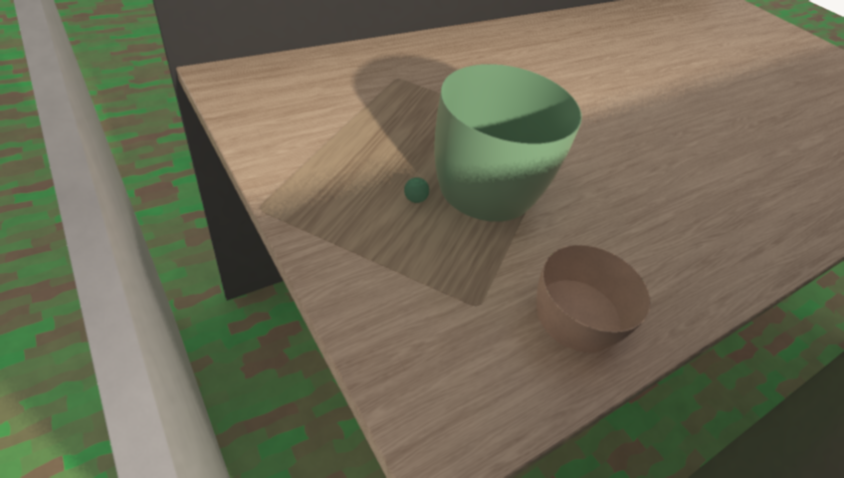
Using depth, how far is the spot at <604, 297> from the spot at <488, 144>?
267 millimetres
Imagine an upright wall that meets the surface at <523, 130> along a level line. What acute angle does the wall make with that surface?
9 degrees
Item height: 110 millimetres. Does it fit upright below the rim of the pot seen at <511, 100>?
yes
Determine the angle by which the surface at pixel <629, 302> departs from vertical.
12 degrees
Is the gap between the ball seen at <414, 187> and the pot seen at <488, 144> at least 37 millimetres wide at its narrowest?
no
